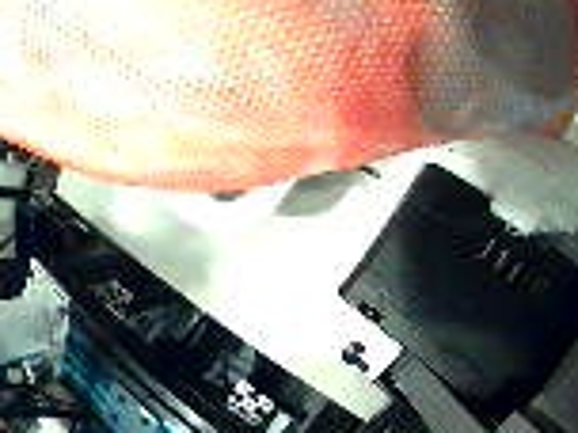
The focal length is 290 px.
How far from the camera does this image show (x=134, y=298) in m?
0.369

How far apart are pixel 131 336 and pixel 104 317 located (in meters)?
0.052

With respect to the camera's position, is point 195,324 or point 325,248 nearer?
point 325,248

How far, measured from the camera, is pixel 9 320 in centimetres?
27.0

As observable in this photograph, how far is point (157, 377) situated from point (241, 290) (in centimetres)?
15.7

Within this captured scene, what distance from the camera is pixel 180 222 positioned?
35.5 centimetres

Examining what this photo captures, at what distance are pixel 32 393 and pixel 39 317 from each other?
0.182 meters

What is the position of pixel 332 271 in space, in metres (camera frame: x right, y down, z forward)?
(0.047, 0.057, 0.299)

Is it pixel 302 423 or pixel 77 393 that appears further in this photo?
pixel 302 423

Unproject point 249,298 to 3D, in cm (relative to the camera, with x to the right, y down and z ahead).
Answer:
(-4.5, 9.5, 32.2)

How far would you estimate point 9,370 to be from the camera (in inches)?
13.14

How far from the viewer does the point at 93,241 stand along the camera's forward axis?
104.4cm

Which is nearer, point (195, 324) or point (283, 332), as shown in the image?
point (283, 332)

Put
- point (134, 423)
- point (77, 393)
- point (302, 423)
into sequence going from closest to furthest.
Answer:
point (134, 423)
point (77, 393)
point (302, 423)

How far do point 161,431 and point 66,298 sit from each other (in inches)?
9.60

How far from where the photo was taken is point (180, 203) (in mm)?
212

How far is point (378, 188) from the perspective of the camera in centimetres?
29.2

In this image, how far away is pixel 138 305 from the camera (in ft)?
1.252

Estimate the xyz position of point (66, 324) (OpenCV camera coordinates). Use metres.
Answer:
(-0.333, 0.159, 0.329)

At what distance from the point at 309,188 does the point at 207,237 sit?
5.45 inches

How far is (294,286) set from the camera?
1.012 feet

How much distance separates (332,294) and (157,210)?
0.835ft

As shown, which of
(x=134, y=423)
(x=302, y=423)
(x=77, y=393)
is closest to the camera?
(x=134, y=423)
